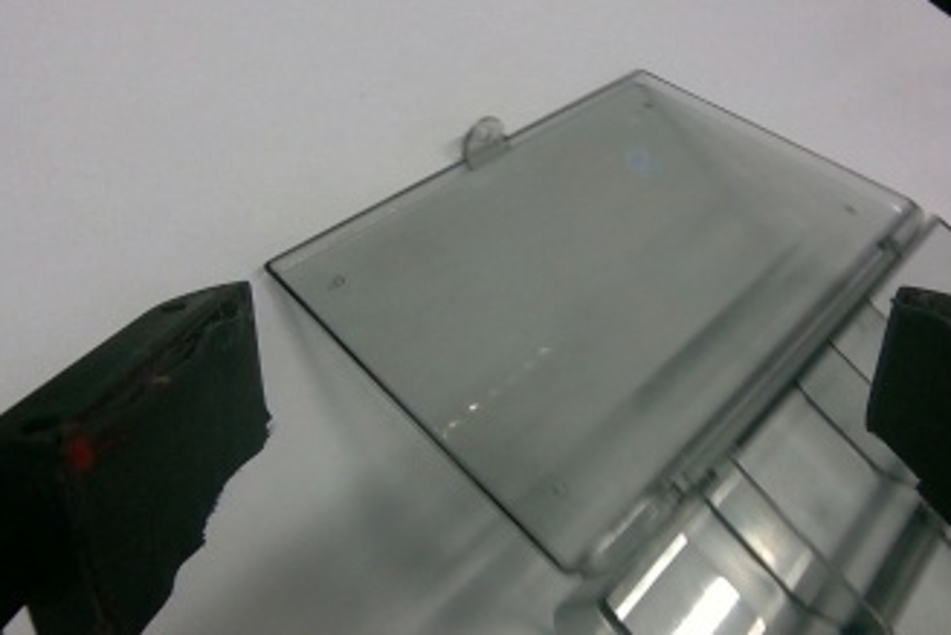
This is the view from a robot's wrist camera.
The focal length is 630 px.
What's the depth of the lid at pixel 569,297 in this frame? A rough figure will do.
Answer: 215 millimeters.
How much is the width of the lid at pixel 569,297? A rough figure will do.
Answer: 132 millimeters.
